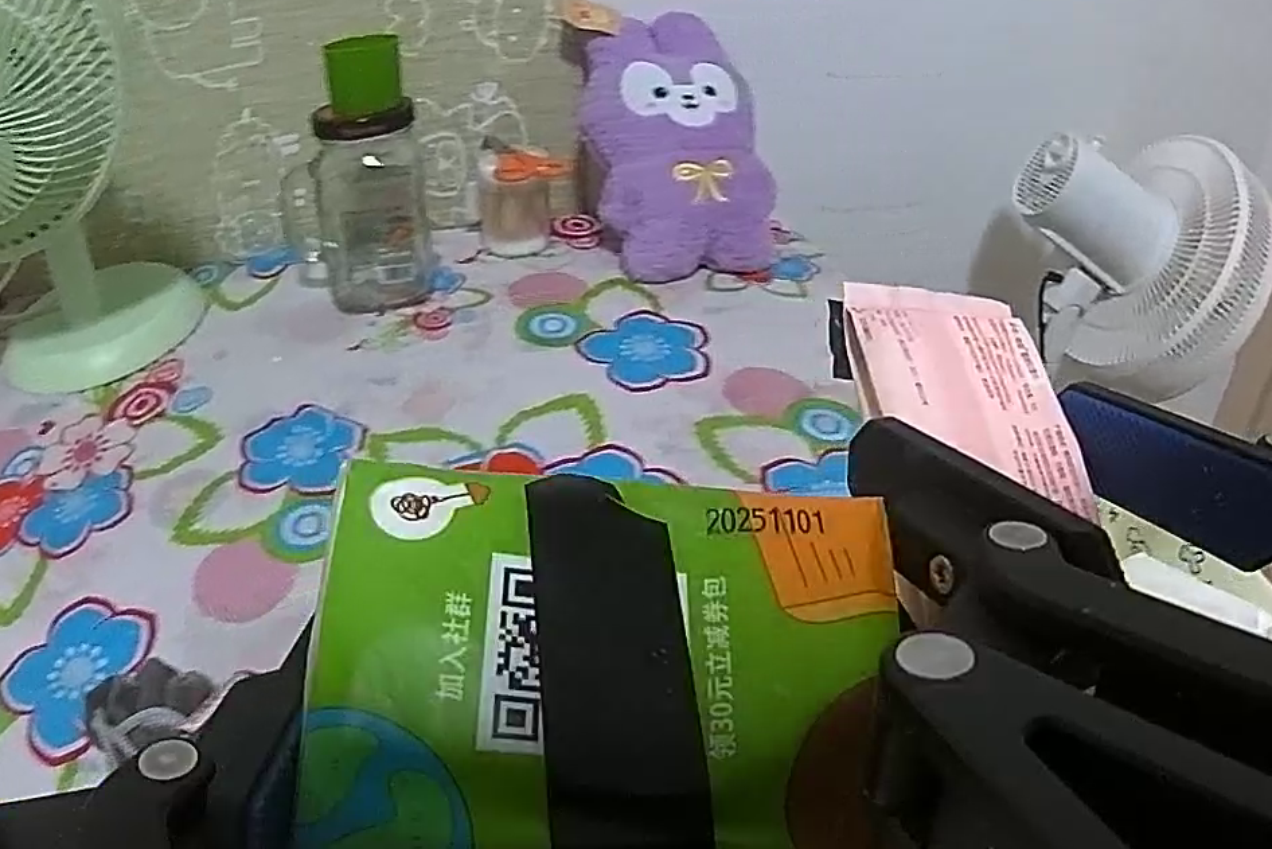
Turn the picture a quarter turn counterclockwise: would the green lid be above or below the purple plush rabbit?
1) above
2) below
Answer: 2
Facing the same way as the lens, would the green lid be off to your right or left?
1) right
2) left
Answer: 2
